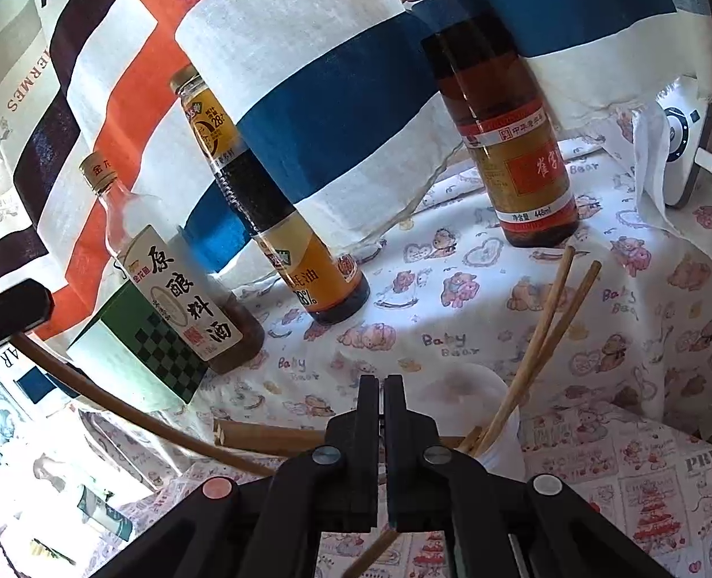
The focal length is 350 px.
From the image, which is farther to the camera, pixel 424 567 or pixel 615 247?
pixel 424 567

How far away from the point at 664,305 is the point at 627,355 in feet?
0.190

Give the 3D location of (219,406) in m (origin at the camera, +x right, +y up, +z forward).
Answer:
(-0.152, -0.129, 0.354)

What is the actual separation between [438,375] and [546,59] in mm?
234

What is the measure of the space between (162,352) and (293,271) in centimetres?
18.5

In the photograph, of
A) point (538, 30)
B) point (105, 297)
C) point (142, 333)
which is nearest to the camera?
point (538, 30)

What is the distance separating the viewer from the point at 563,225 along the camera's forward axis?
0.702 feet

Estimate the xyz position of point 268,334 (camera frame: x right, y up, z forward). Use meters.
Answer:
(-0.091, -0.047, 0.356)

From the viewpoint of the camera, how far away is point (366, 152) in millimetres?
193

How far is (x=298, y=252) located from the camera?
0.266 metres

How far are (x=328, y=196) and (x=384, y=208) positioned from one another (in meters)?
0.035

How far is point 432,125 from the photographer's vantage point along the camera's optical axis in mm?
214

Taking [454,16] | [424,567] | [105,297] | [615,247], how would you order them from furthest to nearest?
[105,297] → [424,567] → [615,247] → [454,16]

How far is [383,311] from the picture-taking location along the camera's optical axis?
0.904 feet

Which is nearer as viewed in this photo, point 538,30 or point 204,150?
point 538,30

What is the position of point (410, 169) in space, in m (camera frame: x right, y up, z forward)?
(0.033, 0.075, 0.209)

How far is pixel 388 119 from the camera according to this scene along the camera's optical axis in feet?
0.635

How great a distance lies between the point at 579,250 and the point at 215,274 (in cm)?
31.4

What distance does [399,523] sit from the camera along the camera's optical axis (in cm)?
6.5

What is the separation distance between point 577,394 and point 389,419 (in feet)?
0.803

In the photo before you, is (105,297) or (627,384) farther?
(105,297)

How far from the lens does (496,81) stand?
0.176 meters

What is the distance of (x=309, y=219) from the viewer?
0.227 metres
